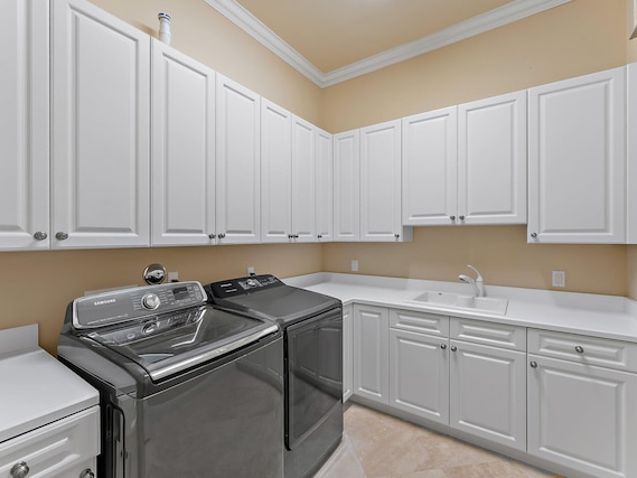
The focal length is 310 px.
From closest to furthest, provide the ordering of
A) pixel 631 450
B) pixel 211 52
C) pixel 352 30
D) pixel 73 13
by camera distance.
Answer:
pixel 73 13 → pixel 631 450 → pixel 211 52 → pixel 352 30

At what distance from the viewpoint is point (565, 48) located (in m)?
2.30

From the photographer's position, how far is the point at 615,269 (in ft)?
7.04

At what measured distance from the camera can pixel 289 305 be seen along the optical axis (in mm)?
1902

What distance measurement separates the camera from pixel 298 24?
8.47 ft

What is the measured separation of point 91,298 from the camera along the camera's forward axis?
1.37 meters

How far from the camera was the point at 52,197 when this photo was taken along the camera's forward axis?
116 cm

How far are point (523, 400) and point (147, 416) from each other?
2046mm

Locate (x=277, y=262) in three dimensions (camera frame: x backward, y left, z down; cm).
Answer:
(-282, 38, 22)

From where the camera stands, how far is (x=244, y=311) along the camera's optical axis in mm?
1725

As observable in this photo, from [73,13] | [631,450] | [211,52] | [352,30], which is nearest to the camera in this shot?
[73,13]

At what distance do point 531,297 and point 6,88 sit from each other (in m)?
3.16

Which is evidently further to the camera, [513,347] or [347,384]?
[347,384]

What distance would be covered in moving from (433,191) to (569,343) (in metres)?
1.31

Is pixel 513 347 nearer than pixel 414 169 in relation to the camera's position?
Yes

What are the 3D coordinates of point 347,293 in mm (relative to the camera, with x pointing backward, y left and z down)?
(-2756, -255, 487)

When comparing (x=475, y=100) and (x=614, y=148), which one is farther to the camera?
(x=475, y=100)

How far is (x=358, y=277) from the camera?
10.7 ft

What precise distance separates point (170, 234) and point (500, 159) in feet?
7.36

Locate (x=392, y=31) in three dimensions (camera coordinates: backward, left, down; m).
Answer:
(-2.70, -0.63, -1.79)

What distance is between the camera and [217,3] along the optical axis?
2.24m

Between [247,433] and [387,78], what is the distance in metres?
3.13

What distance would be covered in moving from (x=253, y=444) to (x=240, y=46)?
8.92ft
